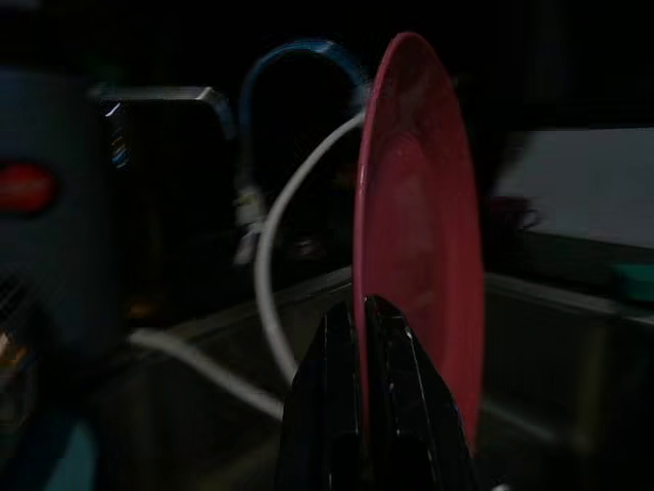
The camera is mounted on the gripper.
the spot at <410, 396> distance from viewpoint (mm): 74
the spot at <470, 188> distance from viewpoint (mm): 245
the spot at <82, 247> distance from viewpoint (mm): 343
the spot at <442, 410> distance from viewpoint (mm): 72
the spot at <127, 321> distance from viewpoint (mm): 397
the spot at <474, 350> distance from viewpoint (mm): 234
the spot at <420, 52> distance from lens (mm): 163
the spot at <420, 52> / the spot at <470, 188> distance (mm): 104
